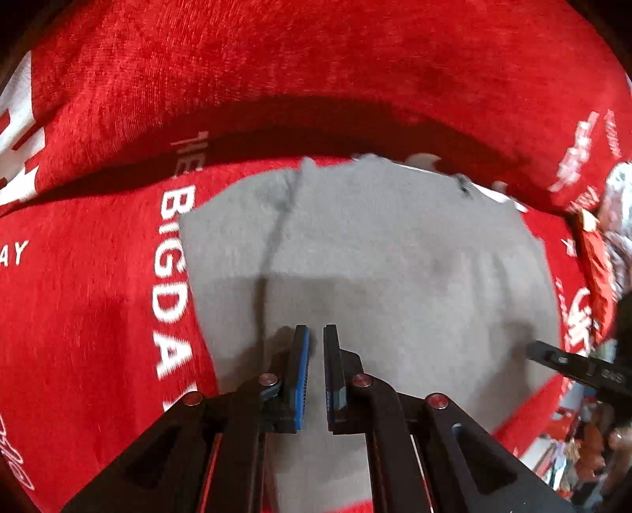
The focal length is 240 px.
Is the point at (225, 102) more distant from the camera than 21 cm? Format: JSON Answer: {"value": false}
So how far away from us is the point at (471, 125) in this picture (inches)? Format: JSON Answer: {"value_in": 6.7}
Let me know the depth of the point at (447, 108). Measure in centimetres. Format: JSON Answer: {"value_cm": 15.3}
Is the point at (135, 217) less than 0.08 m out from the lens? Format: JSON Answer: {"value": false}
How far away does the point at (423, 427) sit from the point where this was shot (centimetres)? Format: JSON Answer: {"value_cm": 6.4}
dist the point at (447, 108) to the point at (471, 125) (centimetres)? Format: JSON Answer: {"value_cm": 4.2}
